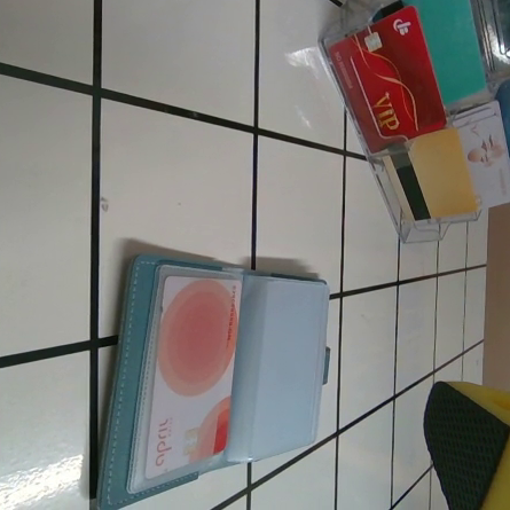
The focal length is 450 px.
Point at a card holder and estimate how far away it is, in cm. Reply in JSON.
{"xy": [283, 361], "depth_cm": 24.8}
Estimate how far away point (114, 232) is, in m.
0.185
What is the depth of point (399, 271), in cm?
39.2
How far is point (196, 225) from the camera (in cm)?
21.8
